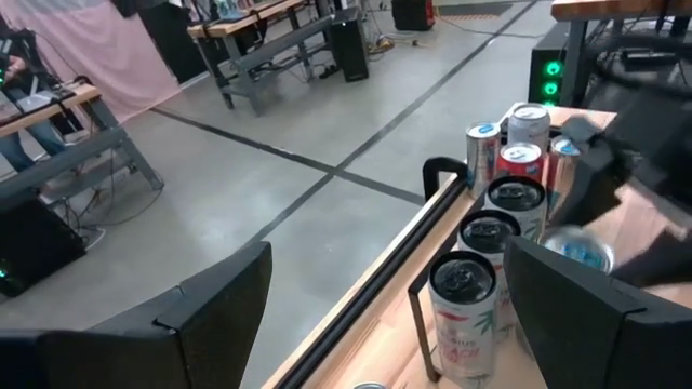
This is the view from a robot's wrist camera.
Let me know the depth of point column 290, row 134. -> Approximately 296.6 cm.
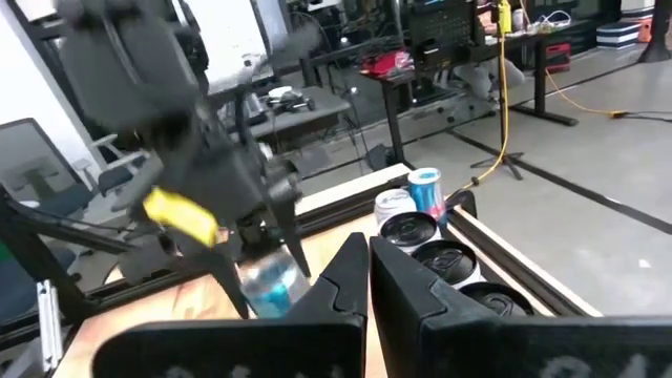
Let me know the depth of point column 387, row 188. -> Approximately 80.6 cm.
